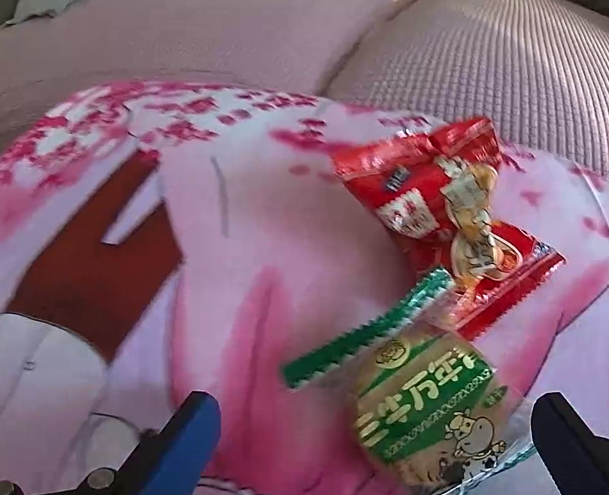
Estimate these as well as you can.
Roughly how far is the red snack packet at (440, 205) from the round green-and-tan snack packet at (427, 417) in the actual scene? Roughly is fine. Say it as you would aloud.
seventy-one millimetres

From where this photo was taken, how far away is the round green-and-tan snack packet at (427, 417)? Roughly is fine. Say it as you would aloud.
one hundred four millimetres

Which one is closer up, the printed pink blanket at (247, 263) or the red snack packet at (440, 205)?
the red snack packet

